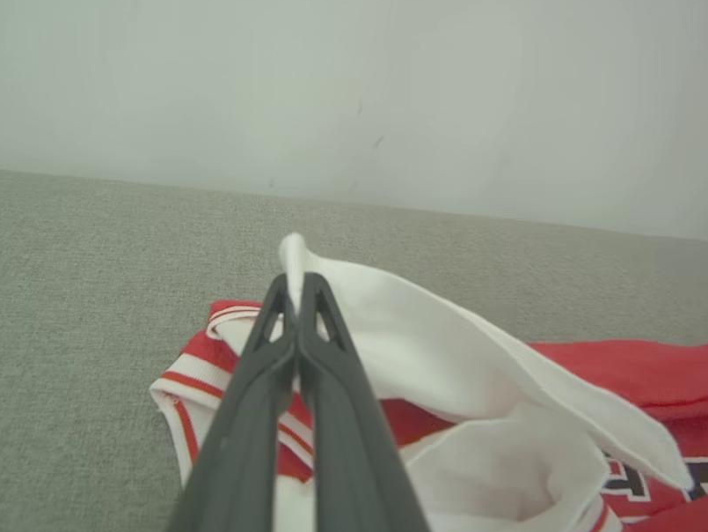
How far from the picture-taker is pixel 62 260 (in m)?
0.208

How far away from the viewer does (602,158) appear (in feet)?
1.976

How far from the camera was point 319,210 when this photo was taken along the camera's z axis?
12.88 inches

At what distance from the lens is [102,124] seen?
404 millimetres

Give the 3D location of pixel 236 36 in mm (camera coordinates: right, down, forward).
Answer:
(-114, -224, 393)

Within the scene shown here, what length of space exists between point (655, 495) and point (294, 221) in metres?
0.233

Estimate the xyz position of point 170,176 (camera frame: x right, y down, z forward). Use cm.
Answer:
(-20.8, -10.1, 45.7)

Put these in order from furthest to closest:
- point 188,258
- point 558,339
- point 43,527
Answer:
1. point 558,339
2. point 188,258
3. point 43,527

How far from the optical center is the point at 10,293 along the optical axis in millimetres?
181

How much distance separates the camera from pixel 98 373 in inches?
6.37

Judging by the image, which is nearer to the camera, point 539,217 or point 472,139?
point 472,139

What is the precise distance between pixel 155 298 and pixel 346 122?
34.0cm

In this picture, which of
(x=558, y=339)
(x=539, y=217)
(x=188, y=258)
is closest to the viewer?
(x=188, y=258)

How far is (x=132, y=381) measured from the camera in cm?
16.4

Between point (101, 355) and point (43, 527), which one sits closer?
point (43, 527)

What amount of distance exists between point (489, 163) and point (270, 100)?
0.287 m

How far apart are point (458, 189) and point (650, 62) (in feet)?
0.854

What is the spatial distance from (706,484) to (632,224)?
57.2 centimetres

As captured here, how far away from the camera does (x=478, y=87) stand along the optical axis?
495 millimetres

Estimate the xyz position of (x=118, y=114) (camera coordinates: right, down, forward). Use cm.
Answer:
(-24.3, -15.6, 40.4)

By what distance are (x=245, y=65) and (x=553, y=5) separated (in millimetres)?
329

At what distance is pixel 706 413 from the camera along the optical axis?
23.2 centimetres
